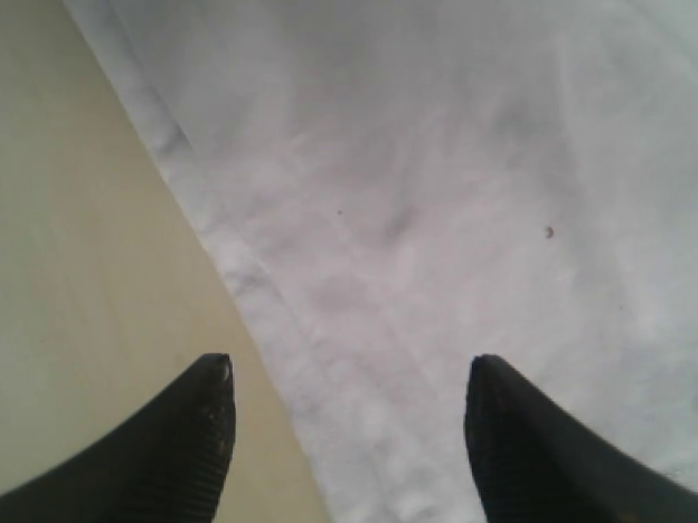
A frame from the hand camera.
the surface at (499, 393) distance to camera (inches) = 4
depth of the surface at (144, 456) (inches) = 3
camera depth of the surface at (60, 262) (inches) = 8
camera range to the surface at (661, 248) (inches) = 6
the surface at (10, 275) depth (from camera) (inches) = 8
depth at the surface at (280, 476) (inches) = 7
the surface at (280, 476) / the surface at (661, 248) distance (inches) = 5
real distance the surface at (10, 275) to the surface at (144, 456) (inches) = 7
